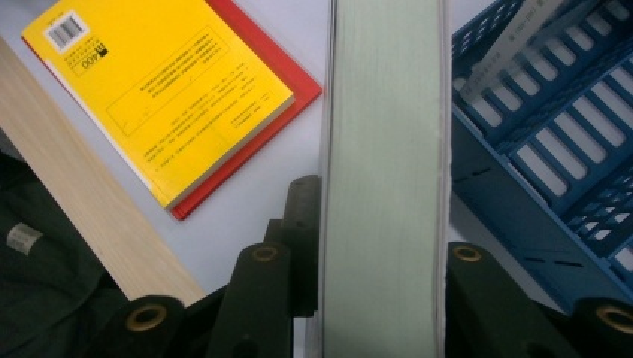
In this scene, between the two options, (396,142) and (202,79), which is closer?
(396,142)

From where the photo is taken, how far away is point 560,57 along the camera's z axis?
0.304 metres

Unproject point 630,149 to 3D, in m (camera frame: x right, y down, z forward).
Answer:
(0.280, -0.027, 0.286)

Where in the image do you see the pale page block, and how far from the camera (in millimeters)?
[384, 179], 64 millimeters

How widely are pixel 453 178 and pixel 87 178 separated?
0.346 metres

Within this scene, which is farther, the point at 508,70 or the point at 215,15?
the point at 215,15

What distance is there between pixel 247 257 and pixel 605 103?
37.0cm

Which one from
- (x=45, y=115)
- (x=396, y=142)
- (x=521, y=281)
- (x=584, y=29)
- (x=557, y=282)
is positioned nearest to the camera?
(x=396, y=142)

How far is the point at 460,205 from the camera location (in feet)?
0.938

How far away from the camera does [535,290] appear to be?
273 mm

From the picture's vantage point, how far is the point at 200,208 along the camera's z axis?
0.294 m

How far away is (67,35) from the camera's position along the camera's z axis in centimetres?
29.5

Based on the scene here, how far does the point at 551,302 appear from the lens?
27.2 centimetres

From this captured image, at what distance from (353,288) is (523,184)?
0.183 metres

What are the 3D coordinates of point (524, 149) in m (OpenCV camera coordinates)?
(0.190, -0.028, 0.292)

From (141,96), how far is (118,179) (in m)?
0.082

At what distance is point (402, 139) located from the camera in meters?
0.064

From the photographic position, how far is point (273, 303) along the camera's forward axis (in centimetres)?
6.0
